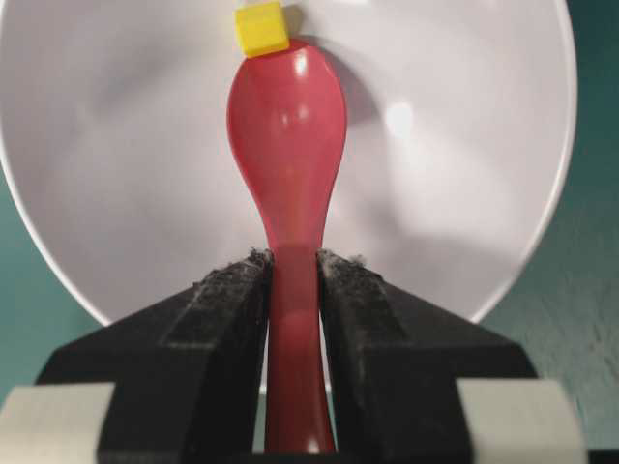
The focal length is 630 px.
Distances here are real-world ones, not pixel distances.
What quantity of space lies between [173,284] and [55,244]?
3.7 cm

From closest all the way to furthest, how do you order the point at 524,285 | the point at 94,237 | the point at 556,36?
the point at 556,36 → the point at 94,237 → the point at 524,285

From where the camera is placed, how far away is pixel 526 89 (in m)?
0.160

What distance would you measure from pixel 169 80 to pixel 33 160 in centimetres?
4.9

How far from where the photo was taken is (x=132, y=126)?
185 millimetres

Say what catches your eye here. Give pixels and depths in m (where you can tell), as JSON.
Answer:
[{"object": "spoon", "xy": [288, 127]}, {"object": "block", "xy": [262, 27], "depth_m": 0.184}, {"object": "bowl", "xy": [464, 145], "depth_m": 0.184}]

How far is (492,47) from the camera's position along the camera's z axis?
0.166 m

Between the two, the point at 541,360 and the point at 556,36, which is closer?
the point at 556,36

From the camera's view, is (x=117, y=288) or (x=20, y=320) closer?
(x=117, y=288)

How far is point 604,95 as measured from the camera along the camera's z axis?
0.202 meters

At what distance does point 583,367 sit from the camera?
229 mm

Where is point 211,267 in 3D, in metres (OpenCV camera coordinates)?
(-0.030, 0.008, 0.198)

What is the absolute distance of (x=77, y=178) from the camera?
0.173 meters

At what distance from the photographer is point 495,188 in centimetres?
17.2

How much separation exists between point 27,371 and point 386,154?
17.0 centimetres

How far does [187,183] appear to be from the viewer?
0.200 meters

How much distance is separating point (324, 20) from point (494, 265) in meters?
0.093

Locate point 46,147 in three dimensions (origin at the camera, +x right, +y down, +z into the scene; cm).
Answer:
(-6.8, -2.5, 16.4)
